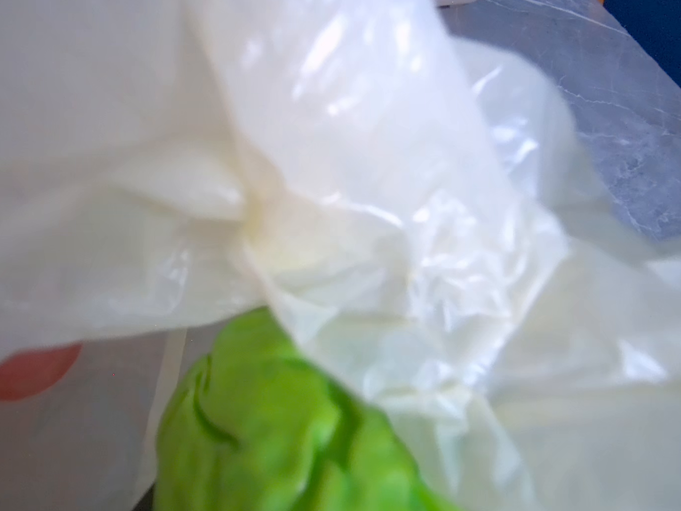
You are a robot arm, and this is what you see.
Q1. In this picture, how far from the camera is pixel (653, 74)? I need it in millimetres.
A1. About 357 mm from the camera.

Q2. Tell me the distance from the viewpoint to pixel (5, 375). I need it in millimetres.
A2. The camera is 124 mm from pixel (5, 375).

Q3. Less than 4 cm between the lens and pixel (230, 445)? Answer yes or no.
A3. No

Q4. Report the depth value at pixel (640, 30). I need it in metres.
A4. Maybe 0.425 m.

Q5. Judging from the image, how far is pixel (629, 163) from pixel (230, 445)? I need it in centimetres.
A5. I get 36.2 cm.

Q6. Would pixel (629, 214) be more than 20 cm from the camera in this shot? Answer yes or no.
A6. Yes

